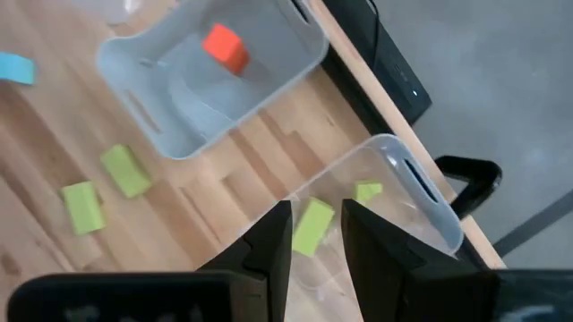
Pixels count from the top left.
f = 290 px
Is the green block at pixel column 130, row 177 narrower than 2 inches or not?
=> yes
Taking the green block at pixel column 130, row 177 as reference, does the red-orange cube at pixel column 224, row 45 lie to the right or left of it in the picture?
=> right
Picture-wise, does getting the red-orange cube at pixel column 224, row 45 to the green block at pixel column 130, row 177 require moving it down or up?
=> down
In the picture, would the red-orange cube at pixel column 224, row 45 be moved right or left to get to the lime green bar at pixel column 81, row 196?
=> left
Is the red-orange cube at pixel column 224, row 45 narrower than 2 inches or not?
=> yes
